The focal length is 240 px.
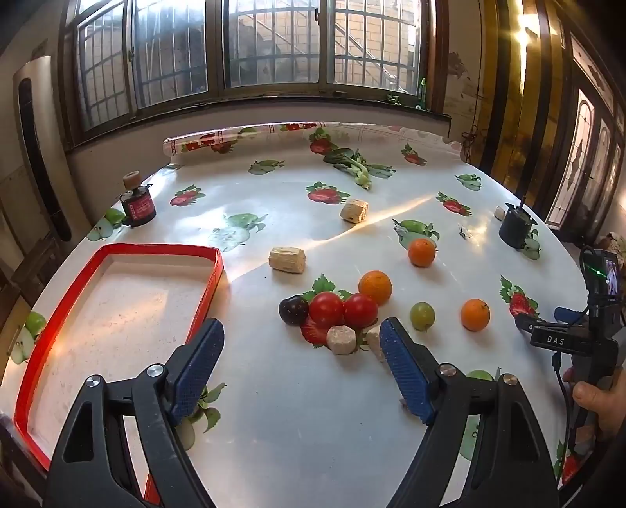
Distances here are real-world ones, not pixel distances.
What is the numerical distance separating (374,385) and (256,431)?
102mm

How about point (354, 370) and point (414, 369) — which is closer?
point (414, 369)

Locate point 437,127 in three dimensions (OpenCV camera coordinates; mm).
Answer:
(830, -783, 1135)

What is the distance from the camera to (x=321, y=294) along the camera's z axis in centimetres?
21.9

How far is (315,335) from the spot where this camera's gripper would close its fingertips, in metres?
0.09

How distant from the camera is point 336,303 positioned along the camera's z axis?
21.3cm

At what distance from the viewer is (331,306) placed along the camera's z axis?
210 millimetres

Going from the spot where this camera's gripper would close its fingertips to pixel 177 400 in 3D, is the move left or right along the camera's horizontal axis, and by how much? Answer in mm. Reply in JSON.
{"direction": "left", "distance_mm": 41}

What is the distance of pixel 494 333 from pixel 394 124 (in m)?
1.33

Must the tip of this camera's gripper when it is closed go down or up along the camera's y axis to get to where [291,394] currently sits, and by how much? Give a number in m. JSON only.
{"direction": "down", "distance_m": 0.076}

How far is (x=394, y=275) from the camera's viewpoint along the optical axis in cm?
27.1

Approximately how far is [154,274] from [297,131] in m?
0.50

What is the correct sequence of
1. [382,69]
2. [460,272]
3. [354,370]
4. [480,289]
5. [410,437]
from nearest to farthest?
[410,437]
[354,370]
[480,289]
[460,272]
[382,69]

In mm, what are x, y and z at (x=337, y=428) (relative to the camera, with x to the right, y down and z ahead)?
(28, 131, 148)

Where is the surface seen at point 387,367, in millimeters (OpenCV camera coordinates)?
(76, 98, 186)

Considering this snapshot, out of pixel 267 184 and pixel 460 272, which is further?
pixel 267 184

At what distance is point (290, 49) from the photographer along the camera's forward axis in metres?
1.07

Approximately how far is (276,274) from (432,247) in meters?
0.20

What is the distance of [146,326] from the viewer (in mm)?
209

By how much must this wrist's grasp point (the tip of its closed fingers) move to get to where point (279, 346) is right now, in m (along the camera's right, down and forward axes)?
(-0.019, 0.046, 0.075)

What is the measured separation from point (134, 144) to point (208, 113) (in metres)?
0.60

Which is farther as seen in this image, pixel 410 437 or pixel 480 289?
pixel 480 289

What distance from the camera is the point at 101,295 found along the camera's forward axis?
235 millimetres

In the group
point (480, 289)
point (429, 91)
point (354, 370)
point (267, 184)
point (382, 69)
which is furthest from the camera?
point (382, 69)

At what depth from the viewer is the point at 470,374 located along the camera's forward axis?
16.9 centimetres

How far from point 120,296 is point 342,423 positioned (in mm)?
282

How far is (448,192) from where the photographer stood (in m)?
0.46
